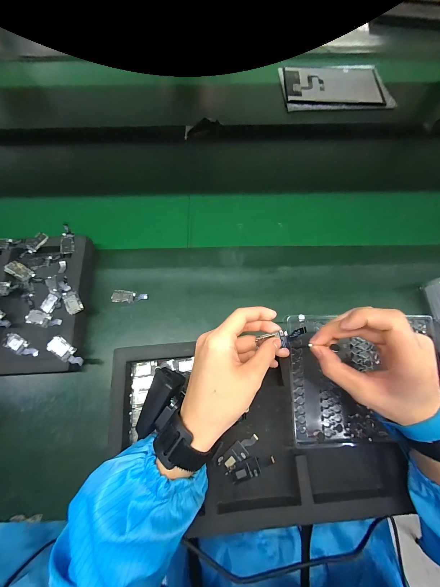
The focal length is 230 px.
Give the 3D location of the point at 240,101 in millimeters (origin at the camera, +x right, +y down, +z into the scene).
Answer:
(92, -875, 1025)

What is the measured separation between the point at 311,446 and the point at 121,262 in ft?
1.353

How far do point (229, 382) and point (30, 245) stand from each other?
1.327ft

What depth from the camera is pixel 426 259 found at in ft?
1.344

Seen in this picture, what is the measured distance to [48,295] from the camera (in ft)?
1.221

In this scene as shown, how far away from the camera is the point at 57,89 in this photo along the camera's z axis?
113.4 centimetres

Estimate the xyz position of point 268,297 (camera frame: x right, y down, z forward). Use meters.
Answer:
(0.085, 0.007, 0.395)

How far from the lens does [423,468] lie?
237 mm

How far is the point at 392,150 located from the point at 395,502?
2.365 feet

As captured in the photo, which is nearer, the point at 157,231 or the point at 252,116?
the point at 157,231

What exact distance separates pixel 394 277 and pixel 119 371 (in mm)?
490

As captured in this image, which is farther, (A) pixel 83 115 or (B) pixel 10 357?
(A) pixel 83 115

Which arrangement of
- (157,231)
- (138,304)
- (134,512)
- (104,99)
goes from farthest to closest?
(104,99) → (157,231) → (138,304) → (134,512)

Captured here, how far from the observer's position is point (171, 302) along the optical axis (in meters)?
0.395

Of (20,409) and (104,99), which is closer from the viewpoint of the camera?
(20,409)

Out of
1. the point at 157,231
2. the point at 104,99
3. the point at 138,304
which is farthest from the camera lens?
the point at 104,99

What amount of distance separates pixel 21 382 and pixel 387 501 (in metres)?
0.528

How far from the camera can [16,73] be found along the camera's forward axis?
1.016 meters

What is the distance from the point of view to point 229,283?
1.324 feet

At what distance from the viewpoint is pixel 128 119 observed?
1249 mm

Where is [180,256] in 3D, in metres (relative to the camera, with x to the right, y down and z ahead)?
(-0.072, -0.068, 0.414)

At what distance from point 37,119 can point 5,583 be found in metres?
1.705

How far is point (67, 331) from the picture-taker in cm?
33.9
